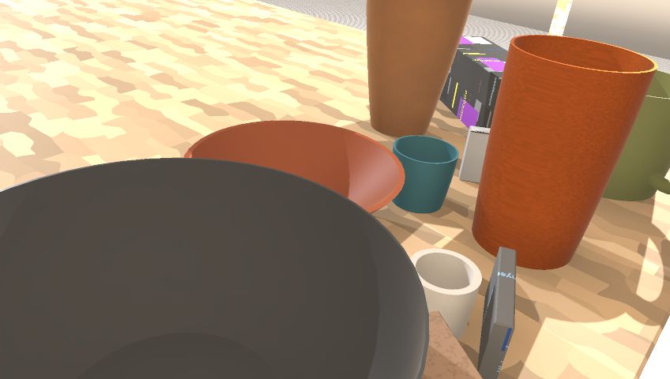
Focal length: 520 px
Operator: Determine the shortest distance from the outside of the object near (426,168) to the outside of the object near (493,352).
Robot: Roughly 8.3 cm.
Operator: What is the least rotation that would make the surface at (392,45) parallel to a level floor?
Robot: Roughly 82 deg.
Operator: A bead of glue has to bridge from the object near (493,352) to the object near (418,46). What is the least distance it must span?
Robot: Roughly 20.5 cm.
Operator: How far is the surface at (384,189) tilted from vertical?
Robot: Roughly 41 deg.
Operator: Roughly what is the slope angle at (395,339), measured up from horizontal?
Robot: Roughly 73 deg.
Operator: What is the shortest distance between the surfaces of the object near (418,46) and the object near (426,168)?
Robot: Roughly 8.0 cm.
